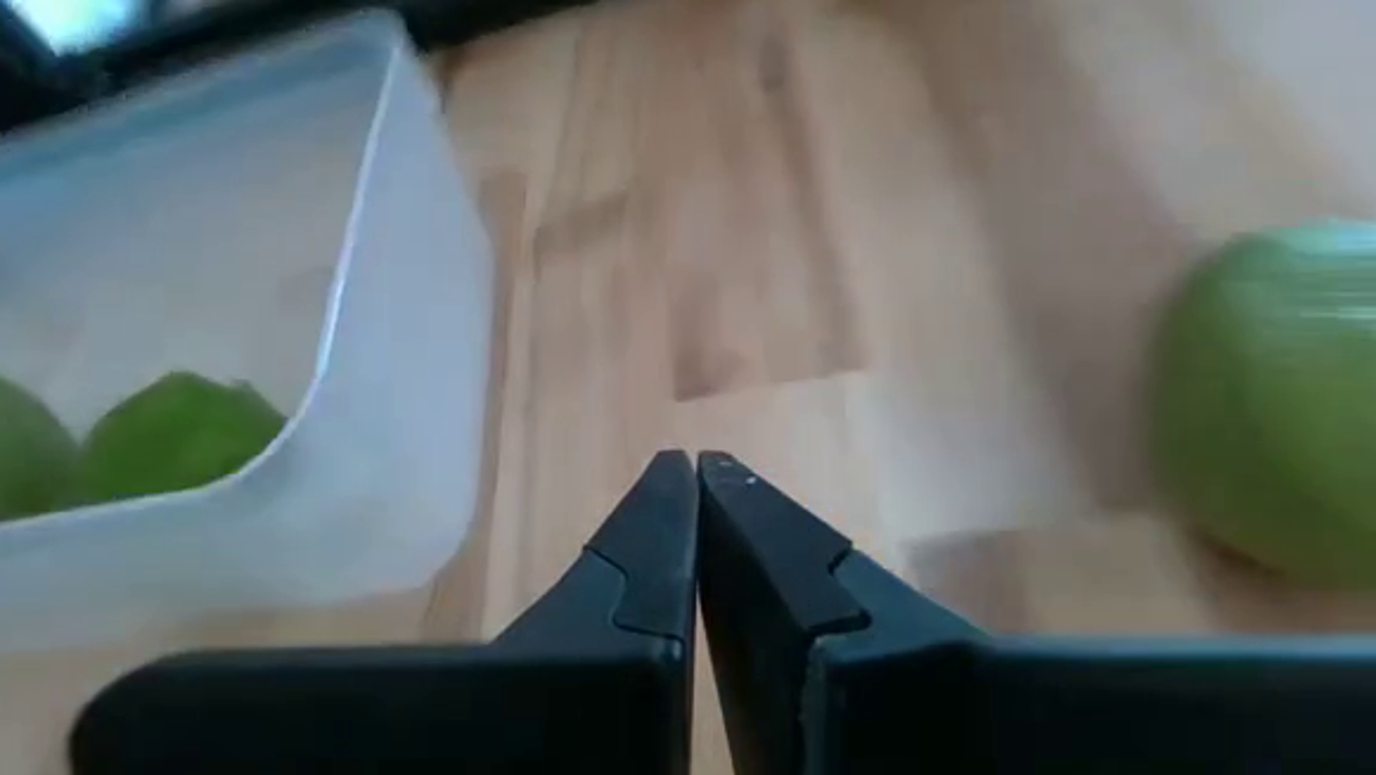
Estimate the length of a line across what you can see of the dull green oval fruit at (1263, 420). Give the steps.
True span ≈ 5.1 cm
Opposite edges: (1263, 233), (1263, 560)
Span in pixels = 560 - 233 = 327 px
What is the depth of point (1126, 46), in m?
0.196
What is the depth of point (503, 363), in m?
0.200
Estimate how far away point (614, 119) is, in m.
0.242
